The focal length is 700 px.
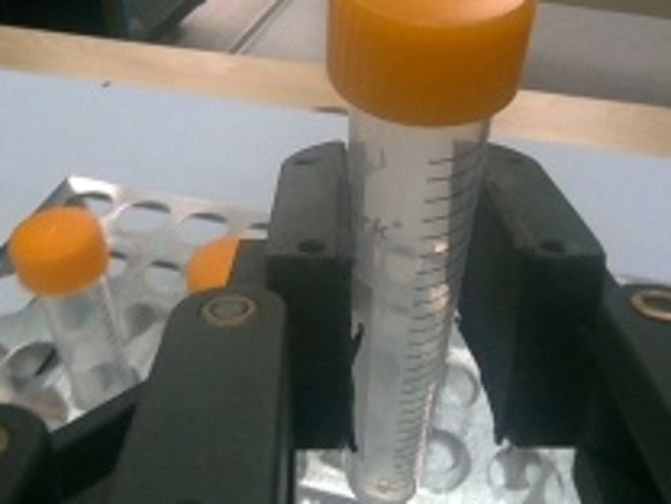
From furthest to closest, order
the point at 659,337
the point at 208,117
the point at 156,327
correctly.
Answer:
the point at 208,117 > the point at 156,327 > the point at 659,337

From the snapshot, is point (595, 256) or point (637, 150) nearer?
point (595, 256)

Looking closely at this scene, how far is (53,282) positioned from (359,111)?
0.117 meters

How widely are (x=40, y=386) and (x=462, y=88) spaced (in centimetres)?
17.4

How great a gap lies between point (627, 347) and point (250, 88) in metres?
0.467

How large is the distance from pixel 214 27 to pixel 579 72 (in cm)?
108.4

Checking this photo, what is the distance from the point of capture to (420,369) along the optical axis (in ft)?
0.322

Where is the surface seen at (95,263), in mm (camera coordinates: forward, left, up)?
(166, 56, -2)

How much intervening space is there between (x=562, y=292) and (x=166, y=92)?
0.427 metres

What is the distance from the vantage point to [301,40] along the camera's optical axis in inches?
80.82

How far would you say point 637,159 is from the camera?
16.09 inches

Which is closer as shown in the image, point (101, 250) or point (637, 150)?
point (101, 250)

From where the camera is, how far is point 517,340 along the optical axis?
0.259 feet

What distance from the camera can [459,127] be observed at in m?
0.066

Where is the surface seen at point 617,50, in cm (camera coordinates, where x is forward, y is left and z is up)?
(203.8, -84.5, 60.4)

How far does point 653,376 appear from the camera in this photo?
63mm

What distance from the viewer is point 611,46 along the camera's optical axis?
2.049 meters

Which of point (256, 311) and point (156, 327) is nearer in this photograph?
point (256, 311)

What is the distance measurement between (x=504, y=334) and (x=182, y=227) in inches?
7.22

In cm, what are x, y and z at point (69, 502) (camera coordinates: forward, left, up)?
(6.9, 2.6, -2.4)

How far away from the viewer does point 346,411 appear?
84 millimetres

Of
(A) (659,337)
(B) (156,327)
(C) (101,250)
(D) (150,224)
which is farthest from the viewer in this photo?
(D) (150,224)

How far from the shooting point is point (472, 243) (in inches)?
3.63
